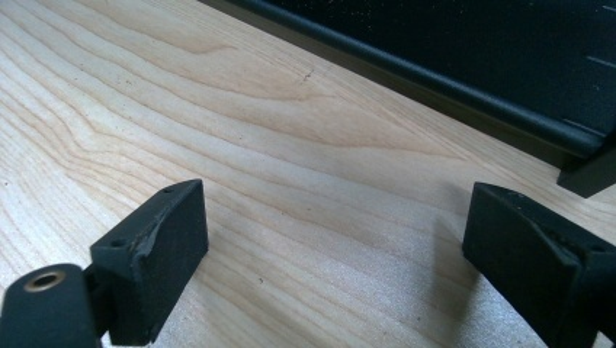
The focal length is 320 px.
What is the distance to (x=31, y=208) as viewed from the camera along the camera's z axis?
0.318 feet

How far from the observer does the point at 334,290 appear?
87 mm

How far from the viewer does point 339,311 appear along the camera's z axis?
85 mm

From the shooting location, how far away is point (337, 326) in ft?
0.28

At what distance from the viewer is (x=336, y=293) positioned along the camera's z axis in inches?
3.42

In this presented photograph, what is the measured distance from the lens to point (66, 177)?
0.333 ft

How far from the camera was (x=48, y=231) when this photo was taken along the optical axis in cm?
9.5

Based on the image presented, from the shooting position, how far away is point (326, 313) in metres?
0.09

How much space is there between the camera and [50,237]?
0.09 m

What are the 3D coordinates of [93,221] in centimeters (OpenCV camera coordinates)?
(-6.6, 1.5, 9.6)
